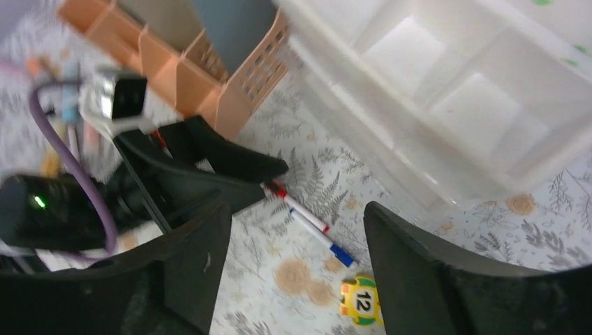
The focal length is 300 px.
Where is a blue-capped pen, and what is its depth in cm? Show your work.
Pixel: (342, 255)
Endpoints: (290, 208), (353, 266)
Apparent size = √((353 − 290)² + (266 − 208)²) = 86 px
Physical size ≈ 10.9 cm
Distance from the camera = focal length × physical size / apparent size = 300 × 10.9 / 86 = 38.0 cm
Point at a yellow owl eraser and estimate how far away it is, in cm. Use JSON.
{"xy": [360, 303], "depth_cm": 35.0}
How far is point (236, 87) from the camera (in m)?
0.382
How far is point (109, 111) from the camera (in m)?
0.257
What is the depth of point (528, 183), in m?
0.159
